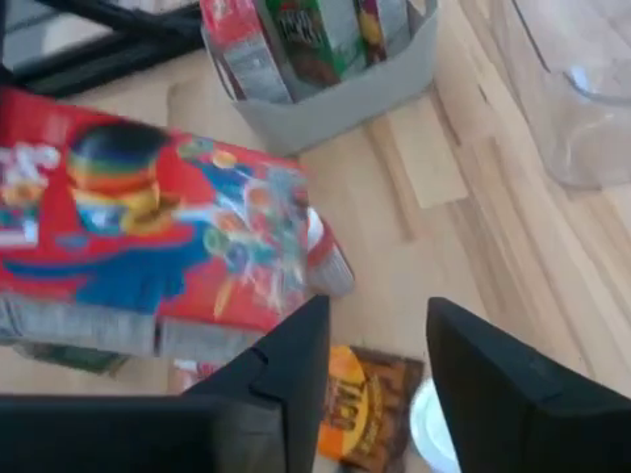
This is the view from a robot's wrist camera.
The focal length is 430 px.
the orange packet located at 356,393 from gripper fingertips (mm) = 210
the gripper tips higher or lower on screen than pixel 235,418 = higher
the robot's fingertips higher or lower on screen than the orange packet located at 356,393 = higher
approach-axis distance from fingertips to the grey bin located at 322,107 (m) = 0.301
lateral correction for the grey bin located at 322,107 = left
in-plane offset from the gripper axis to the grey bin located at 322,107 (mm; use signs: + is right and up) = -32, 32
